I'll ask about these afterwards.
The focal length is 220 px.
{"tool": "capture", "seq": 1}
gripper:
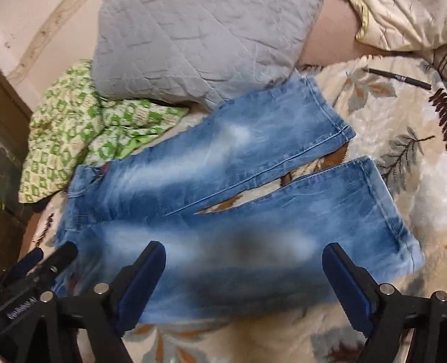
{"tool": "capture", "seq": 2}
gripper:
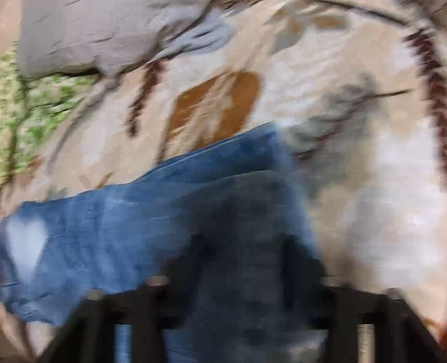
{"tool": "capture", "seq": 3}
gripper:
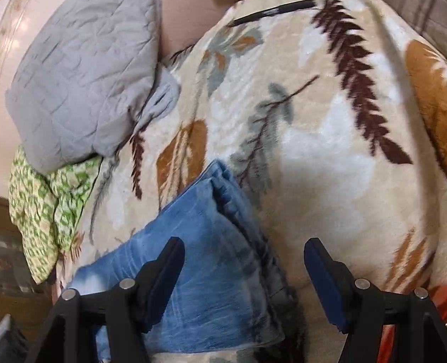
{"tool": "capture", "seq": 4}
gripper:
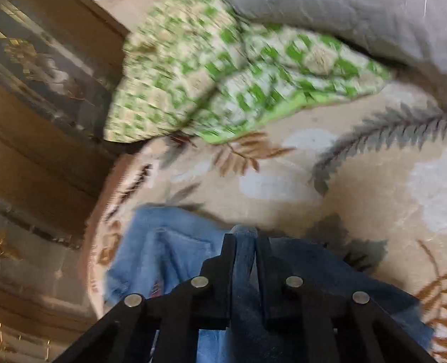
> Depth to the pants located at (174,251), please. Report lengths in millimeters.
239 millimeters.
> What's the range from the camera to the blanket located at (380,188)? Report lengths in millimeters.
179 millimeters.
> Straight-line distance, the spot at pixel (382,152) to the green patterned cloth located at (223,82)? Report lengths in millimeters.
260 millimeters.
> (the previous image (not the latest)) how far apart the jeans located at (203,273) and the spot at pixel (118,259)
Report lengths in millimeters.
136 millimeters.
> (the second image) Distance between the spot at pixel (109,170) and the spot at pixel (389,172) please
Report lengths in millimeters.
271 millimeters.
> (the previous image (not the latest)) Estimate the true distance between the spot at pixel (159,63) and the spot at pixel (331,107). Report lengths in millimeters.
347 millimeters.
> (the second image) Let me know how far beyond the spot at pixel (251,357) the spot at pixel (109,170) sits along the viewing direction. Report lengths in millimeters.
142 millimeters.
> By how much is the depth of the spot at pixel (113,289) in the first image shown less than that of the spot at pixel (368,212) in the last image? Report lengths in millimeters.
108 millimeters.
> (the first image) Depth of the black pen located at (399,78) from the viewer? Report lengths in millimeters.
287 millimeters.
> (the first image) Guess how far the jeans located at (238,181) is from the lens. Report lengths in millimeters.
297 millimeters.
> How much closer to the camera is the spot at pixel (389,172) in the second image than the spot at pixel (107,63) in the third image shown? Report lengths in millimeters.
187 millimeters.
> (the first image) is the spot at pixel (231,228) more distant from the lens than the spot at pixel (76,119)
No.
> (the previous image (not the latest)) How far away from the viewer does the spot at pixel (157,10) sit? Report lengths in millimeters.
303 millimeters.
